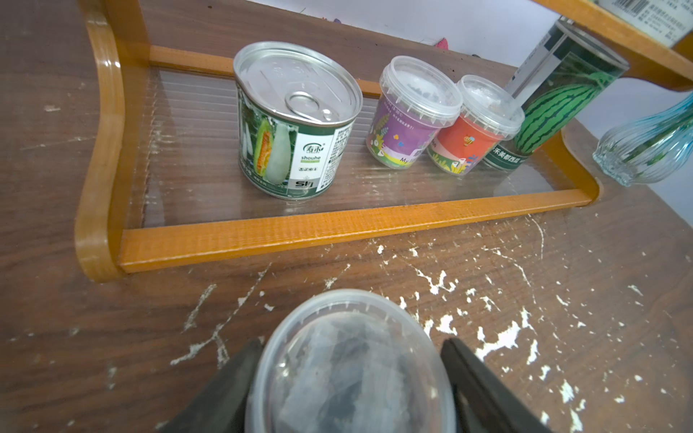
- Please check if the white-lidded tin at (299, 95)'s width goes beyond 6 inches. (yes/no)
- No.
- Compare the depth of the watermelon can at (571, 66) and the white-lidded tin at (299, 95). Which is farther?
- The watermelon can.
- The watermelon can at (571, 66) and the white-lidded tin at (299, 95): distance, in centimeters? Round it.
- 24 centimeters.
